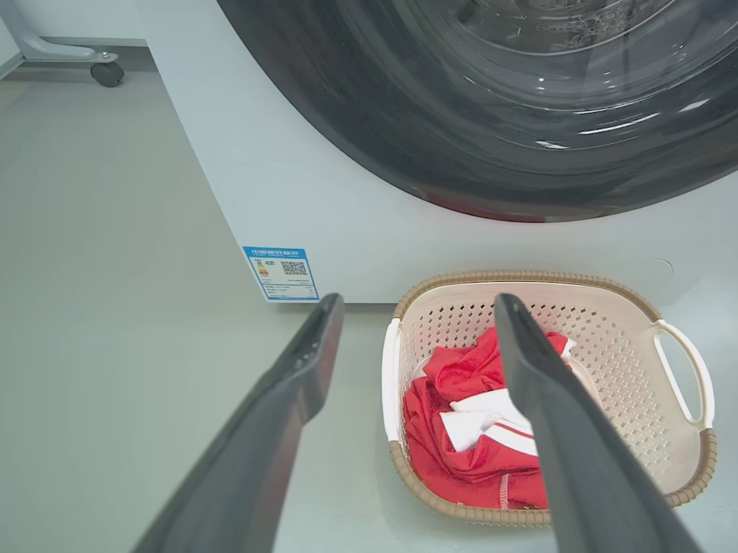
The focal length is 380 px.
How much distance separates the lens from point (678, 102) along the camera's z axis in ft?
0.899

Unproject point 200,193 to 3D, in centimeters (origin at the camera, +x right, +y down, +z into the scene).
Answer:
(-31.7, -15.8, 75.9)

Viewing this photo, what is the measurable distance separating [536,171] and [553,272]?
0.464 ft

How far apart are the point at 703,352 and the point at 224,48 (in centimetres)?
74.3

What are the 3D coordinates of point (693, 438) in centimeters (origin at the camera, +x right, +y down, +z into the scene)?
(30.4, 15.3, 30.2)

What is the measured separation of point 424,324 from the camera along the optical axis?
431 mm

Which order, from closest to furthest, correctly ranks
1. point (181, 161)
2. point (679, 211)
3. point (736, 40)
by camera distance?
point (736, 40)
point (679, 211)
point (181, 161)

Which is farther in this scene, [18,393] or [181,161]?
[181,161]

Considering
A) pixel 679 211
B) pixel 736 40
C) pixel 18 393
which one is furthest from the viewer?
pixel 18 393

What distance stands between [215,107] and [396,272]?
255mm

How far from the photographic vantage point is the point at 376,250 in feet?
1.460

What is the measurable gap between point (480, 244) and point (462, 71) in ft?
0.628

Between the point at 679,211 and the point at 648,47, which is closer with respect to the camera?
the point at 648,47

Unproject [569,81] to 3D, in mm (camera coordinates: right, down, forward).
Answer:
(159, -155, 282)

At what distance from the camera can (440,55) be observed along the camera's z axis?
0.272 meters

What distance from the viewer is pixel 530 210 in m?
0.338

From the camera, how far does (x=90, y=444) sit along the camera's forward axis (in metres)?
0.468

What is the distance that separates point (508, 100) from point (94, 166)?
85.5 cm

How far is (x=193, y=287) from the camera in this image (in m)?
0.619

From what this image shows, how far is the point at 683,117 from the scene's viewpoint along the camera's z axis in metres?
0.277

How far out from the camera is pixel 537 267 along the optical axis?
1.448 ft

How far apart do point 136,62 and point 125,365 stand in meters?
0.966

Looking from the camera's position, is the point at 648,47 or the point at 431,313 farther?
the point at 431,313
